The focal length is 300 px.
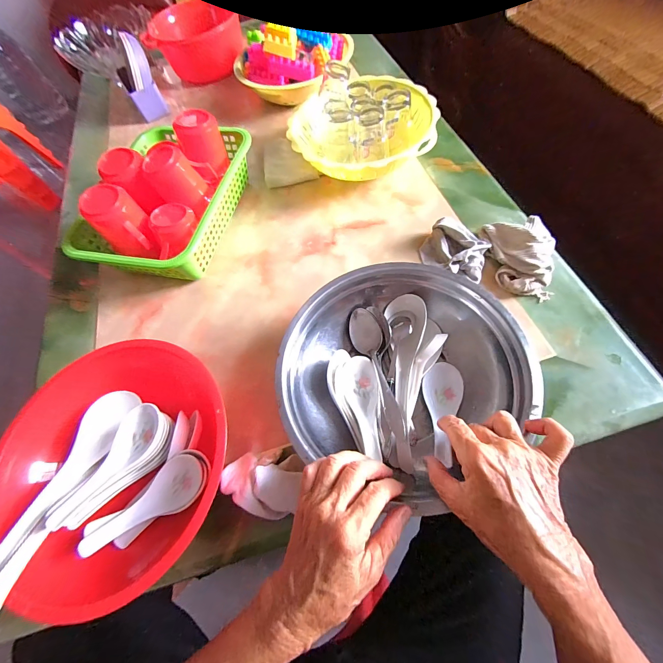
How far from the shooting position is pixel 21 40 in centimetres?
164.0

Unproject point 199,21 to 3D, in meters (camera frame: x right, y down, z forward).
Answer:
(-0.327, -0.771, 0.747)

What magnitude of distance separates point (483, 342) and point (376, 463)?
18.8 centimetres

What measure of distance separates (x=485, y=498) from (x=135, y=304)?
523mm

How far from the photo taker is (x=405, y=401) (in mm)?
331

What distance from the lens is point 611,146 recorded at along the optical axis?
27.66 inches

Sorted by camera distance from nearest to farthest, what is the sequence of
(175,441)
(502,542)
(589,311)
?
(502,542) → (175,441) → (589,311)

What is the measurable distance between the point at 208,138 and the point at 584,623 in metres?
0.657

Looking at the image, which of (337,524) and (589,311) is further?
(589,311)

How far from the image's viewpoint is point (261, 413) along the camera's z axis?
1.299 ft

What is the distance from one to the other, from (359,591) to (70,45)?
1243 mm

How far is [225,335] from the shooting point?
17.37 inches

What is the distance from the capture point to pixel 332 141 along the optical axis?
572 millimetres

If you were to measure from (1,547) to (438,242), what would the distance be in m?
0.591

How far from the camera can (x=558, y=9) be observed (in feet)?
2.583

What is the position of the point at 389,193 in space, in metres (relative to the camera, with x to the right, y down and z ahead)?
(0.099, -0.235, 0.512)

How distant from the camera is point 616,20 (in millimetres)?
731

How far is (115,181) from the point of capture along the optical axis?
41.8 centimetres

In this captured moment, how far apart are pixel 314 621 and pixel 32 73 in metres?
2.849

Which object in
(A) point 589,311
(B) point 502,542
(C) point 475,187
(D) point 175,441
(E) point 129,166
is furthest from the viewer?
(C) point 475,187

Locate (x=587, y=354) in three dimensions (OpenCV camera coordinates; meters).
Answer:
(0.311, 0.028, 0.366)

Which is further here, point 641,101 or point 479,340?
point 641,101

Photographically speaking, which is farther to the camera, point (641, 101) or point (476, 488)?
point (641, 101)
